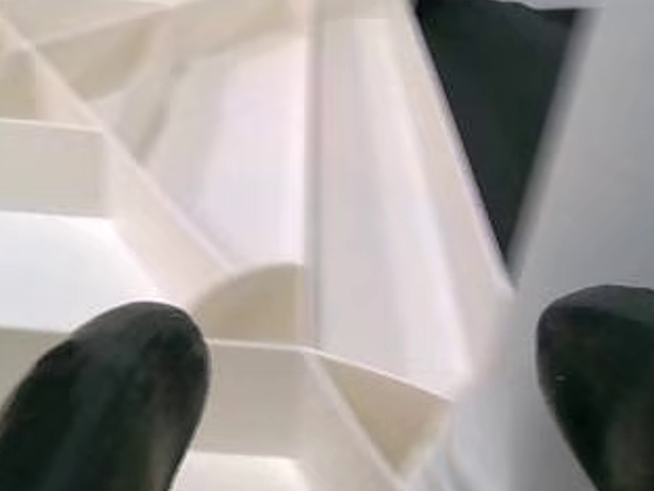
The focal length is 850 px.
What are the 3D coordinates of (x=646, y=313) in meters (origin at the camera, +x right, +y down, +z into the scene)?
(0.033, 0.007, 0.089)

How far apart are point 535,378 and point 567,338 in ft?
0.097

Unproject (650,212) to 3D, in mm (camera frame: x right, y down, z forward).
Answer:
(41, -4, 110)

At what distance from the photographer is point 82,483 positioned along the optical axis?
6.5cm

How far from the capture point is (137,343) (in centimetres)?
8.5

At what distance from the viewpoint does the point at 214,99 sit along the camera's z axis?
0.385 metres

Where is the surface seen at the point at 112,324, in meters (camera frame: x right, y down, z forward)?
(-0.024, 0.009, 0.093)

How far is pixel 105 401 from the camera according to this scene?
73mm

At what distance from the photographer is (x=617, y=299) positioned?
0.095 meters

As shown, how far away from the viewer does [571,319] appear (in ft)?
0.308

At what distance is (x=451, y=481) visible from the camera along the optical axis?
0.139 meters

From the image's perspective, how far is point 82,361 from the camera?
80 mm

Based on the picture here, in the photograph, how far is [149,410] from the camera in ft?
0.253
